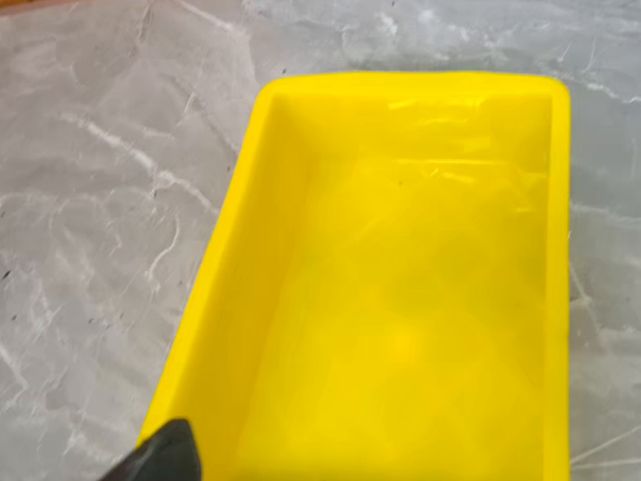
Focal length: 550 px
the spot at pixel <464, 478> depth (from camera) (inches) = 11.1
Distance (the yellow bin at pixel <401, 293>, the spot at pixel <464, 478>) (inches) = 3.7
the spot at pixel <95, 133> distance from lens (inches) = 19.0
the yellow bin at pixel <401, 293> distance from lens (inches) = 12.9
